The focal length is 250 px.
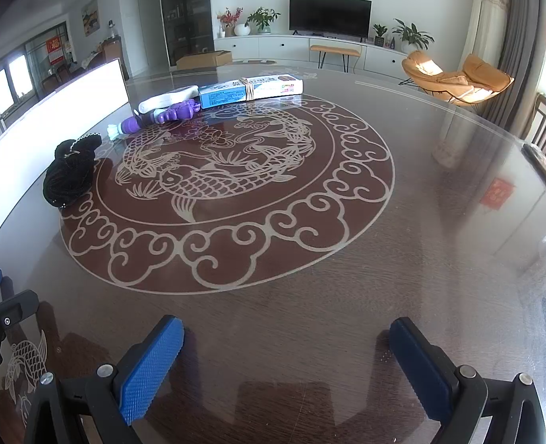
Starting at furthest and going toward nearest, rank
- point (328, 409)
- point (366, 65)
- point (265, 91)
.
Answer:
1. point (366, 65)
2. point (265, 91)
3. point (328, 409)

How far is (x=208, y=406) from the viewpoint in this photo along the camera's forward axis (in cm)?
8.3

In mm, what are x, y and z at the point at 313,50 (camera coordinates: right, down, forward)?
(365, -1721, 1967)

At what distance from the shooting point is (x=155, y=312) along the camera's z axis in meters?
0.115

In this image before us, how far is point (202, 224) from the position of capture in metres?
0.154

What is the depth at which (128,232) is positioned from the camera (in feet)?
0.503

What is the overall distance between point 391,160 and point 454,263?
0.112 meters

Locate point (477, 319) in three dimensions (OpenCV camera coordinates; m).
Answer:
(0.122, 0.055, 0.099)

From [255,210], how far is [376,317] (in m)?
0.100

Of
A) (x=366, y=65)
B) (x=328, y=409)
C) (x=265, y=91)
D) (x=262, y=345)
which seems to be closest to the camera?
(x=328, y=409)

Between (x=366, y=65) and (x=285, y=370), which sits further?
(x=366, y=65)

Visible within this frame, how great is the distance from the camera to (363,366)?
3.65 inches

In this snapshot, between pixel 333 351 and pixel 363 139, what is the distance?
20.2 cm

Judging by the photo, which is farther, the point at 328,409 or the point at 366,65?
the point at 366,65

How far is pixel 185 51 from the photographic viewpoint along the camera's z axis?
8.697ft

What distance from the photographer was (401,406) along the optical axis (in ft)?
0.251

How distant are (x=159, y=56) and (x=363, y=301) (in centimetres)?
452.0

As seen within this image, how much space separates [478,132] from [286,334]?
438 millimetres

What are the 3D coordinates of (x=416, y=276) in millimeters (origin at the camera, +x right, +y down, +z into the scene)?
(84, 31, 123)

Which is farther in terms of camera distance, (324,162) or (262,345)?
(324,162)

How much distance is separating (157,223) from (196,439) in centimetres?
13.5

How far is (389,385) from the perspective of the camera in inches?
3.33

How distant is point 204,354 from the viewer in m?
0.100
